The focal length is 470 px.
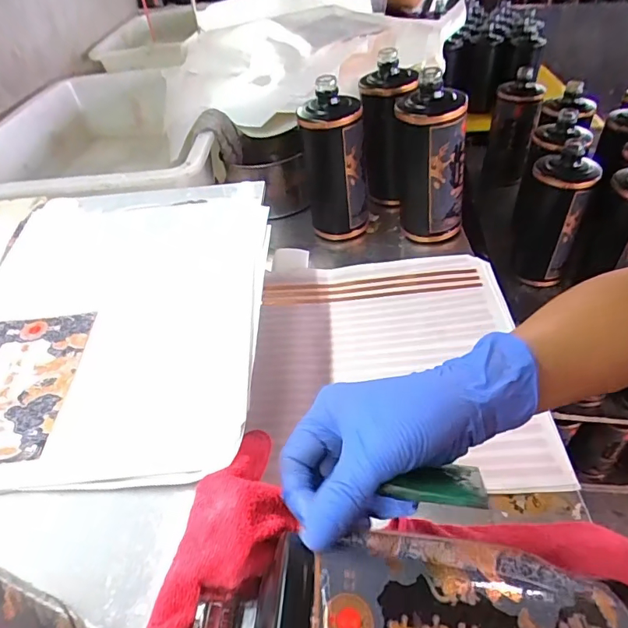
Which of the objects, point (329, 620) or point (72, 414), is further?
point (72, 414)

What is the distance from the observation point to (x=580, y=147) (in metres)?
0.583

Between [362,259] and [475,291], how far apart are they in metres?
0.147

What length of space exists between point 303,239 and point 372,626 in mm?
535

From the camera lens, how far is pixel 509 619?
0.190 metres

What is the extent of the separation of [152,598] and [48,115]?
90.2 cm

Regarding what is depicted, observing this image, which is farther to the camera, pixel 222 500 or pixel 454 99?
pixel 454 99

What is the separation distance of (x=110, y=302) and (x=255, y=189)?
21.0 cm

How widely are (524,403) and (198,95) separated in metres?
0.780

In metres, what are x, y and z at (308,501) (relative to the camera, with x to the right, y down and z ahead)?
(-0.003, 0.092, 0.230)

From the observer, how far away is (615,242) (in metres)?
0.629

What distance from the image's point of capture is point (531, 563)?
0.716 ft

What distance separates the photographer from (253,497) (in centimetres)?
24.1

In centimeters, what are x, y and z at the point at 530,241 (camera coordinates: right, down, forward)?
(30.9, -10.3, 66.9)

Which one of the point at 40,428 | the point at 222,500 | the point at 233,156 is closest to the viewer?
the point at 222,500

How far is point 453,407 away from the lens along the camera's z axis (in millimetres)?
236

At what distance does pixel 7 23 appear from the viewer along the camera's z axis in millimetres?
872

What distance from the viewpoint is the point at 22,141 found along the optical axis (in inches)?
30.62

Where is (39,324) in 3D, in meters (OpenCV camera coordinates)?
(-0.220, 0.008, 0.377)

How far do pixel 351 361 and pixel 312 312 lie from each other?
0.088 metres

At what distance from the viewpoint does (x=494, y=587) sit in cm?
20.2

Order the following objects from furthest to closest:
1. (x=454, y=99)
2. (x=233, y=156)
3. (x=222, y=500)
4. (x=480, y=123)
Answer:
(x=480, y=123), (x=233, y=156), (x=454, y=99), (x=222, y=500)

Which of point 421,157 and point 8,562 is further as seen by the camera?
point 421,157
